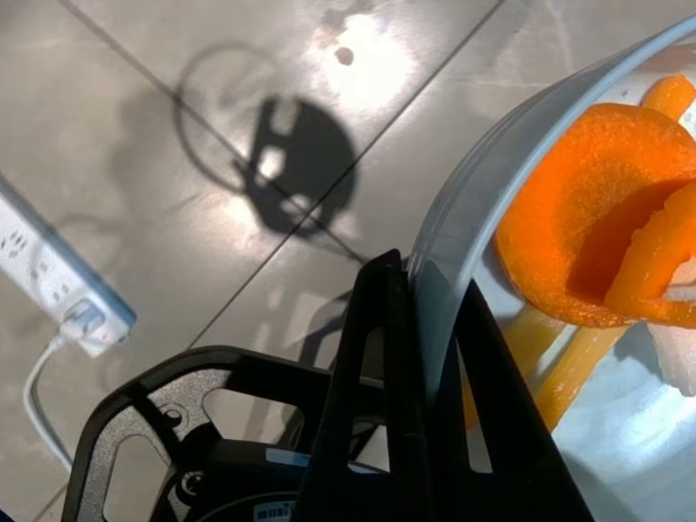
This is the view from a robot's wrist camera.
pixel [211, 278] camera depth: 71.7cm
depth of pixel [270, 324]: 73.6cm
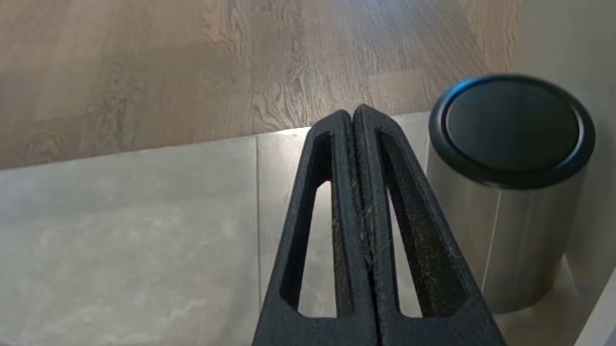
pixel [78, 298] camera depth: 102.2cm
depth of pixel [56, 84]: 139.4cm
